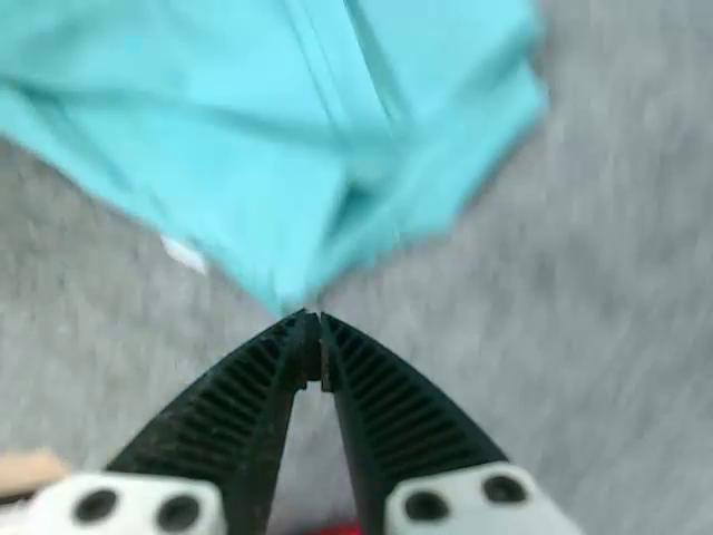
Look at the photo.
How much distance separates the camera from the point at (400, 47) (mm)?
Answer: 180 millimeters
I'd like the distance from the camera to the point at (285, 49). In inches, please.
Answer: 7.1 inches
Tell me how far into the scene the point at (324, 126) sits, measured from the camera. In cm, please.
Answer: 19.0 centimeters
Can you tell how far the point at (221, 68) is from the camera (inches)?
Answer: 7.2 inches
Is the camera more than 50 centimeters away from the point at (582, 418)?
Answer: No
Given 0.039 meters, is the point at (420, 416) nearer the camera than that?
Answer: No
